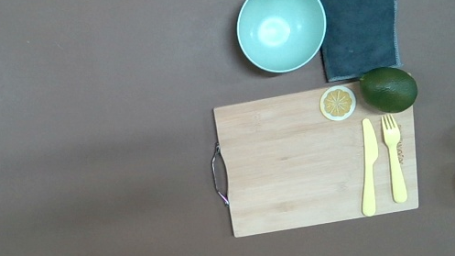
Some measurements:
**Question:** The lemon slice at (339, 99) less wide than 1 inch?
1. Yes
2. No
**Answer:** 2

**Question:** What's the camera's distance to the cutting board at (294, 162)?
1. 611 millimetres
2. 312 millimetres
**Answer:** 1

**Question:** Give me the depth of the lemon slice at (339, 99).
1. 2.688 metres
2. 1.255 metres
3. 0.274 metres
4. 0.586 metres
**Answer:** 4

